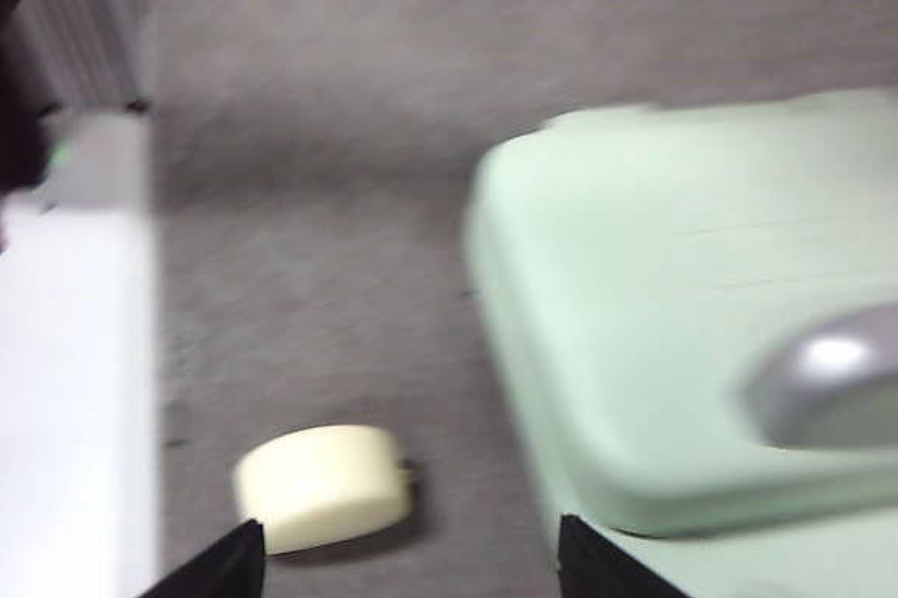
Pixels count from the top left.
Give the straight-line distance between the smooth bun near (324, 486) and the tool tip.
13.2 centimeters.

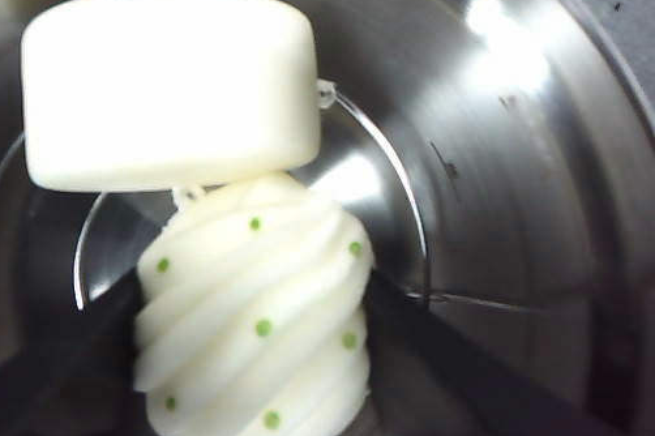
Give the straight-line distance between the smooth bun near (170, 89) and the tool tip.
4.7 centimeters.

